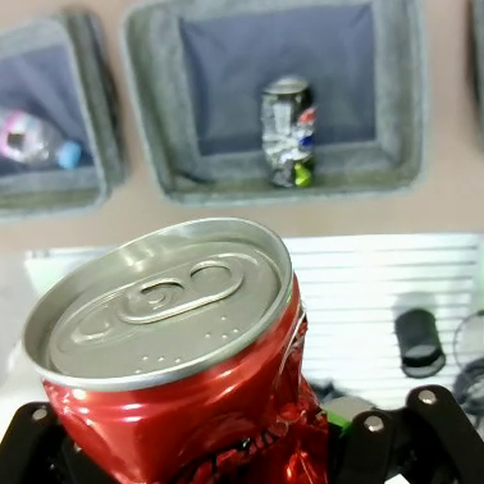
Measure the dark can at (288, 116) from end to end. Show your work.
Physical span ≈ 11.7 cm
Opposite edges: (288, 77), (288, 186)
Span in pixels = 186 - 77 = 109 px
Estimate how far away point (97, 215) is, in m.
0.620
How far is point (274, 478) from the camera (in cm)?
9.6
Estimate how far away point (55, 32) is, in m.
0.484
